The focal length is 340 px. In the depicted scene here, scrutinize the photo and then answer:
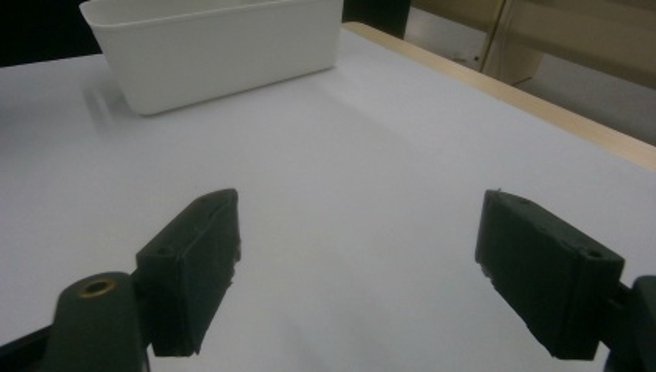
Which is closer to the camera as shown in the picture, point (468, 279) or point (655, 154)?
point (468, 279)

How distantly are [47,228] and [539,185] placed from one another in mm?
389

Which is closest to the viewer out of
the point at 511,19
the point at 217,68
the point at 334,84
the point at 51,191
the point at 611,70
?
the point at 51,191

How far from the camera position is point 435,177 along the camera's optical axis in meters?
0.295

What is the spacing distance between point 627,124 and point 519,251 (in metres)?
2.279

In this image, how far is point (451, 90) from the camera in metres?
0.420

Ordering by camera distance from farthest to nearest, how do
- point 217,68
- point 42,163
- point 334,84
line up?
point 334,84
point 217,68
point 42,163

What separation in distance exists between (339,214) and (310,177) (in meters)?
0.050

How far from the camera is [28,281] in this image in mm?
208

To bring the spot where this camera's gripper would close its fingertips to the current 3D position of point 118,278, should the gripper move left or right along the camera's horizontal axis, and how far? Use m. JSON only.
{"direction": "left", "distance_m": 0.048}

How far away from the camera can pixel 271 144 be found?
12.70 inches

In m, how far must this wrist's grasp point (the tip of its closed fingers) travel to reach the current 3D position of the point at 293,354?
0.112

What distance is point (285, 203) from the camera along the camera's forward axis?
0.265 meters

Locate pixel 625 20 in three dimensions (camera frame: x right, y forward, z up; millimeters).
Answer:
(1137, 1277, 627)

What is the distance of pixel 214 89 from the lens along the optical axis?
36.8cm

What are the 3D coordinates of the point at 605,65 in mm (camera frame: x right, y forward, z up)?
(1151, 1380, 495)

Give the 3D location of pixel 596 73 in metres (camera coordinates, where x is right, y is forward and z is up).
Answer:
(1.659, 2.058, 0.691)

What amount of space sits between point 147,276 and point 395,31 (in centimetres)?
165.2

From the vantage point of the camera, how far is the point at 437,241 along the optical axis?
24.2 centimetres

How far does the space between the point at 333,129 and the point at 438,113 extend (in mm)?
125

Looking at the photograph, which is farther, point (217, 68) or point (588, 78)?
point (588, 78)

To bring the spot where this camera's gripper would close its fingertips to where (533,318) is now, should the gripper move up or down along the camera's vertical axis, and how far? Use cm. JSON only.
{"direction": "down", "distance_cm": 2.5}

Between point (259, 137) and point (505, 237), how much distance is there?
10.88 inches

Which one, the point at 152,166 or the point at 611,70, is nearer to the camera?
the point at 152,166

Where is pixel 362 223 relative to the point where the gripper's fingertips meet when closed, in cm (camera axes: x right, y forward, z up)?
(1.8, 14.0, -2.2)

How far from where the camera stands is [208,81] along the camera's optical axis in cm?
36.0

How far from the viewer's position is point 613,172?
0.306 m
